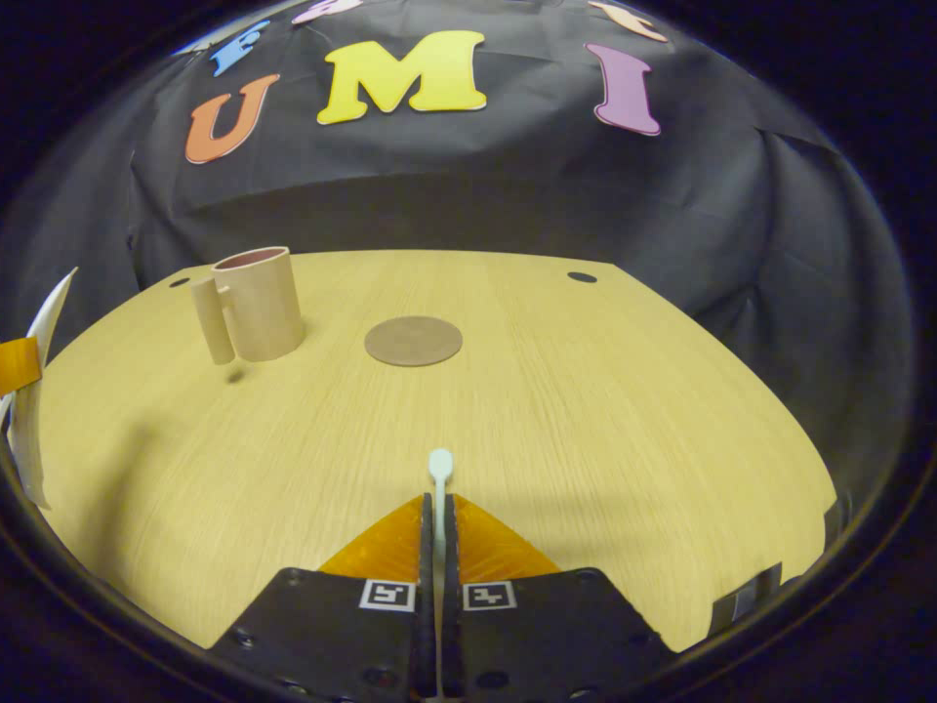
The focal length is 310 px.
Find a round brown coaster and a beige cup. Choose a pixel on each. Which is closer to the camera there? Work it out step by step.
Round brown coaster: pixel (413, 340), depth ≈ 28.1 cm
Beige cup: pixel (248, 294), depth ≈ 21.6 cm
Compare the depths: 21.6 < 28.1
Closer to the camera: beige cup
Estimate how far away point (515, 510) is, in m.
0.14
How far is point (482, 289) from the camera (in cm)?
39.8
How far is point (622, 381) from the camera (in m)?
0.23
